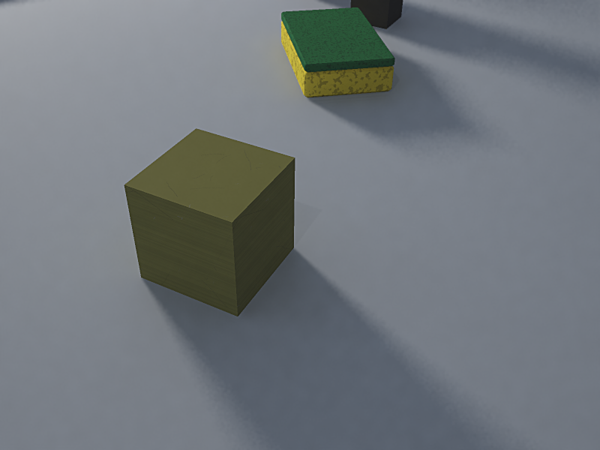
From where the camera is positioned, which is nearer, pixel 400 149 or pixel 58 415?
pixel 58 415

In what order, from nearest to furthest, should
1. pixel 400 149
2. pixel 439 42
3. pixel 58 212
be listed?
pixel 58 212
pixel 400 149
pixel 439 42

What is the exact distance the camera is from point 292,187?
1.008 feet

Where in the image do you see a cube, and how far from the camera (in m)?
[213,218], 0.266 m

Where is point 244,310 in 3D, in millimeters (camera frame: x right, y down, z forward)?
(-25, 39, 299)

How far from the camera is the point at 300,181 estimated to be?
1.247ft

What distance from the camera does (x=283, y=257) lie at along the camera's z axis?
1.067ft

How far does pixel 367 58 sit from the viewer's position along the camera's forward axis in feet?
1.48

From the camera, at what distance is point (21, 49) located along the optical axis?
1.685ft

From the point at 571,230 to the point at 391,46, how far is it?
0.797ft

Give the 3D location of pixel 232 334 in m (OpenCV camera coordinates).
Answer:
(-0.030, 0.048, 0.287)

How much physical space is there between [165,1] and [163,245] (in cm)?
37.9

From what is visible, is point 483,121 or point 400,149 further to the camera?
point 483,121

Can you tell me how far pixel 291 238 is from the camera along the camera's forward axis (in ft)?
1.07

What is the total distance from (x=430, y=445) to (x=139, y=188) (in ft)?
0.51

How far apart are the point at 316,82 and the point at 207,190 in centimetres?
19.7

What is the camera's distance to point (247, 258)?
286mm

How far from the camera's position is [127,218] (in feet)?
1.15
